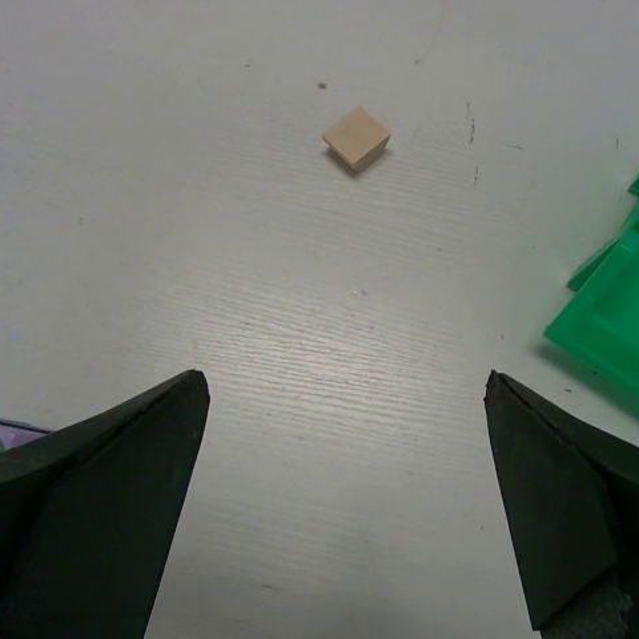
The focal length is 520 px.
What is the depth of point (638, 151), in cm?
37.2
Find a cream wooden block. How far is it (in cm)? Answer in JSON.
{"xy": [357, 136], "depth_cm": 34.1}
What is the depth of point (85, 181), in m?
0.34
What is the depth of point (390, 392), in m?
0.32
